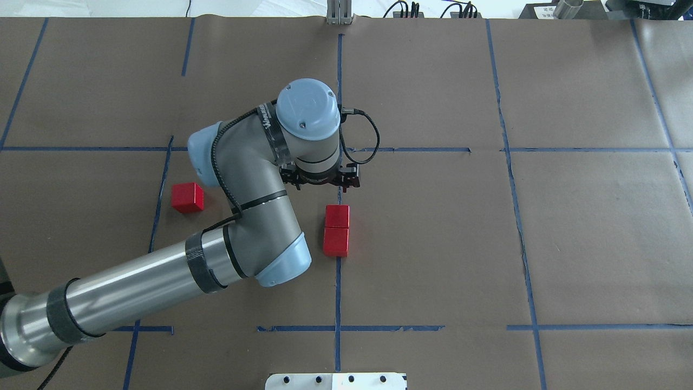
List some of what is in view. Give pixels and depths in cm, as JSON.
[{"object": "aluminium profile post", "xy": [339, 12], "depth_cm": 99.3}]
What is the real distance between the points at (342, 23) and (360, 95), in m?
0.229
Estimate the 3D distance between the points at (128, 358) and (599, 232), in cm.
100.7
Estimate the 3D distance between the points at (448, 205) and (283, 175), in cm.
38.4
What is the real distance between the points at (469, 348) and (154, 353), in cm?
61.5
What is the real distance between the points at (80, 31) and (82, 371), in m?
0.862
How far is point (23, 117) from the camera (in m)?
0.923
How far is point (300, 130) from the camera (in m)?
0.461
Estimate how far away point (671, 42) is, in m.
1.023
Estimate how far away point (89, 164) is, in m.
0.874
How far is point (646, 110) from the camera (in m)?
0.941
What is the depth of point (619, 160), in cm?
89.3
